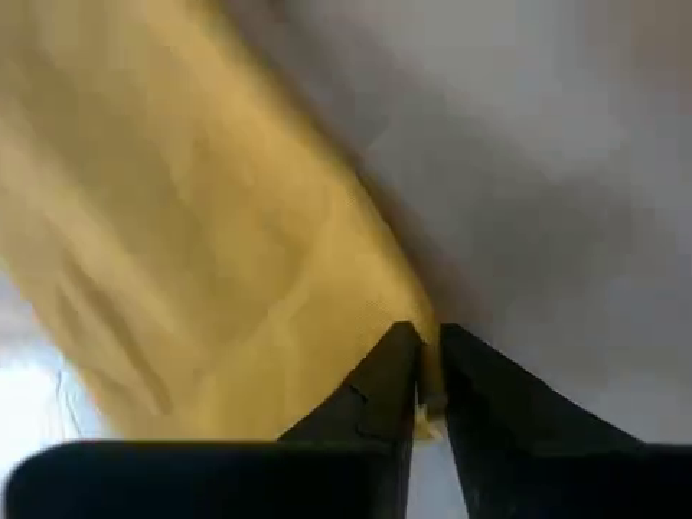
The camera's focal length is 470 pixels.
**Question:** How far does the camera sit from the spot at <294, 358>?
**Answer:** 14.2 centimetres

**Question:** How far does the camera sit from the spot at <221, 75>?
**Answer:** 14.0 centimetres

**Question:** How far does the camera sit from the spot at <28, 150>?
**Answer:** 16.1 centimetres

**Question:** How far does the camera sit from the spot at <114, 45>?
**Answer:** 14.7 centimetres

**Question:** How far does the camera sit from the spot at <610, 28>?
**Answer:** 11.4 centimetres

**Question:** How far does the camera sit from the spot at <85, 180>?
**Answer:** 15.7 centimetres

